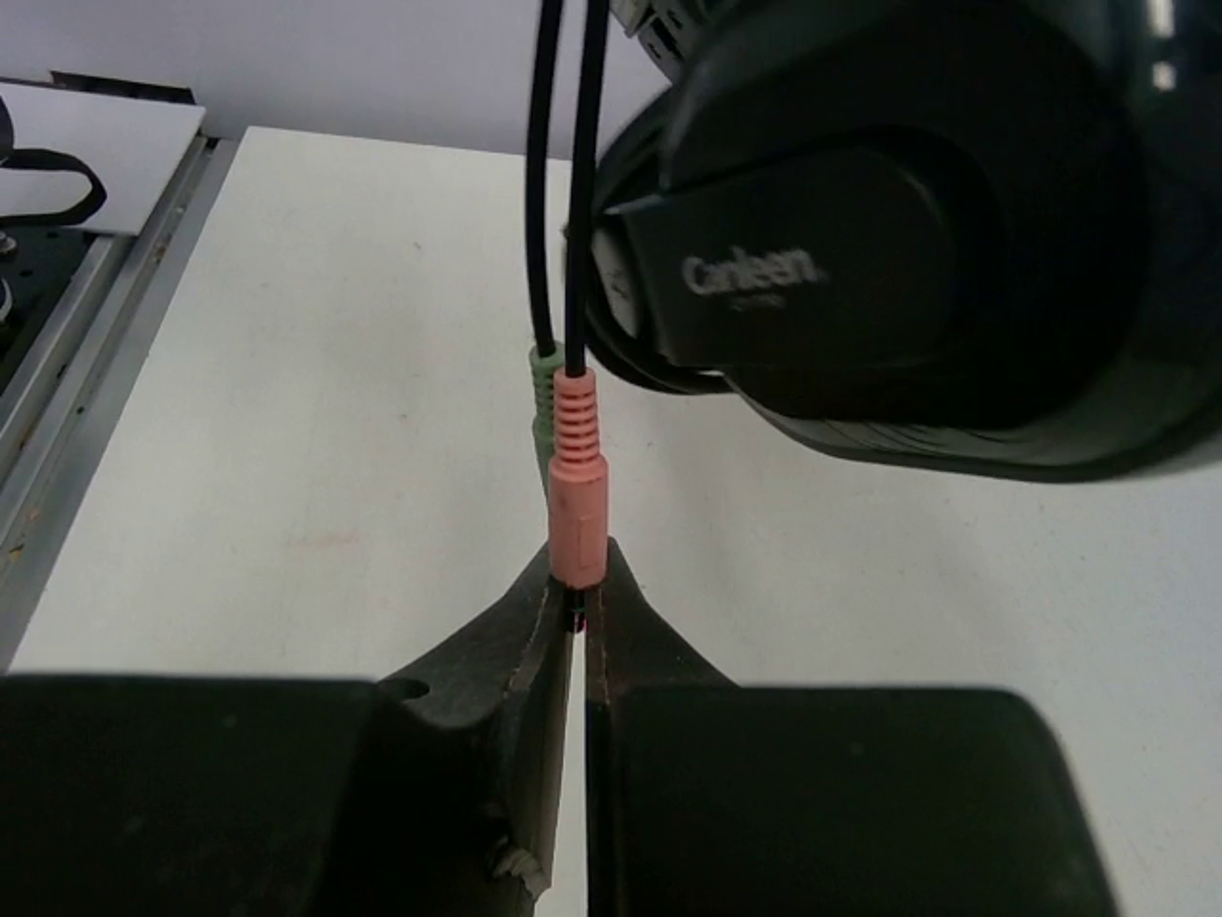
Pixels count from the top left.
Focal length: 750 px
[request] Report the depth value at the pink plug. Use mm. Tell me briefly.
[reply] Depth: 110mm.
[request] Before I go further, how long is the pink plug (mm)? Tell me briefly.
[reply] Around 32mm long.
